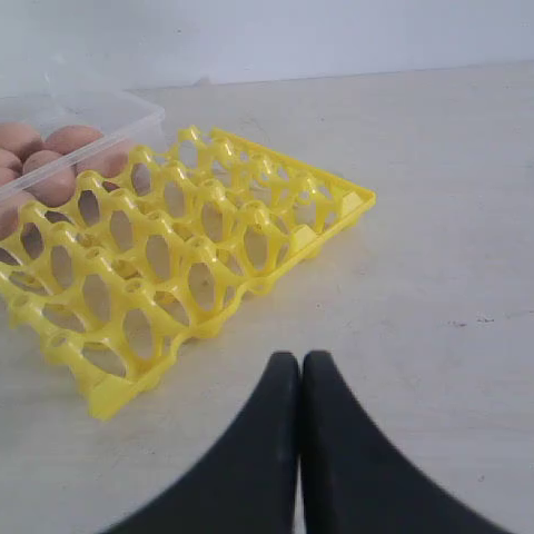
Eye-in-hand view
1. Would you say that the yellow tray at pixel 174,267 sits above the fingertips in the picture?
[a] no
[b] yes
b
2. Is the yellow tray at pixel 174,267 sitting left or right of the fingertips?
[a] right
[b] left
b
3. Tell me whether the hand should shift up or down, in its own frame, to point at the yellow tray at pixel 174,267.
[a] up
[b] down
b
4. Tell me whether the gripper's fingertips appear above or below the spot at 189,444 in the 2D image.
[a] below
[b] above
b
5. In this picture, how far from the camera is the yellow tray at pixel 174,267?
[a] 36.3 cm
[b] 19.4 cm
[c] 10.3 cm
a
